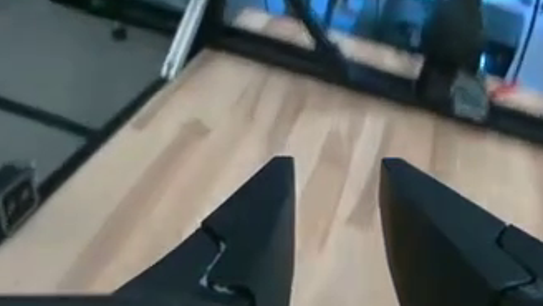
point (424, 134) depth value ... 75.4cm
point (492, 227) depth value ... 7.6cm
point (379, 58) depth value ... 89.2cm
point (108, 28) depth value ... 262.2cm
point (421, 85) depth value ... 79.7cm
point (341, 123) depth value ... 74.4cm
